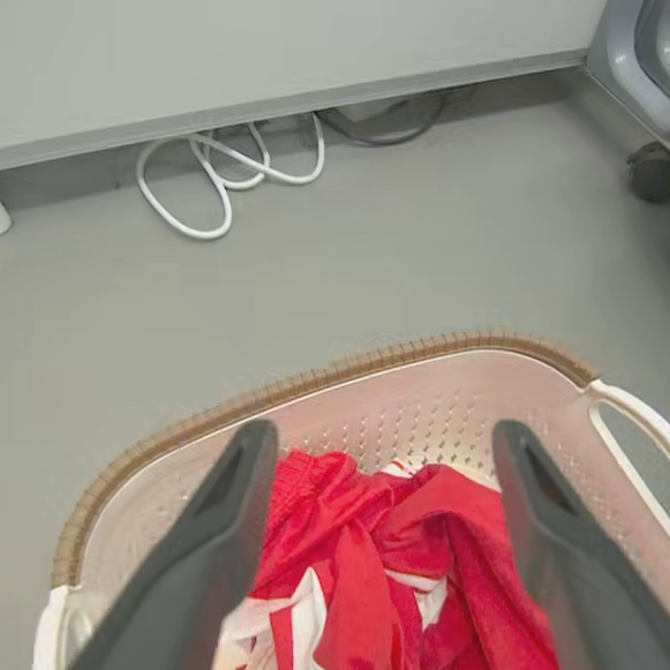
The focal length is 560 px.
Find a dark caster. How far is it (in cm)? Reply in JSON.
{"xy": [650, 171], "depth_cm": 61.3}
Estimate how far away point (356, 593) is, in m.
0.262
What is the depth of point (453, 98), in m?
0.694
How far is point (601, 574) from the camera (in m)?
0.068
